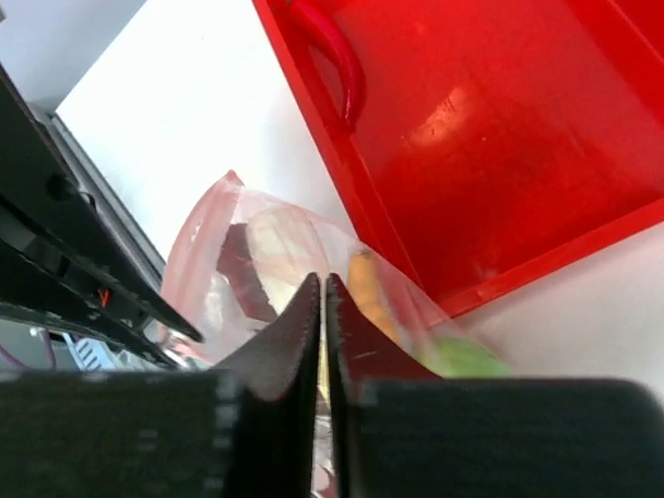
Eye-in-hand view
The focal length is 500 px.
distance from camera to the spot at pixel x=492, y=353?
about 40.4 centimetres
How far back from the lens is the spot at pixel x=610, y=210?
about 39.5 centimetres
does the camera sit more than 18 centimetres from the spot at pixel x=596, y=238
yes
Of the spot at pixel x=486, y=384 and the spot at pixel x=385, y=229, which sits deeper in the scene?
the spot at pixel x=385, y=229
I need the actual distance from the spot at pixel x=597, y=285 to the spot at pixel x=596, y=238, not the on-screen one.
about 7.8 centimetres
How much distance separates the camera from the spot at pixel x=343, y=57?
about 50.0 centimetres
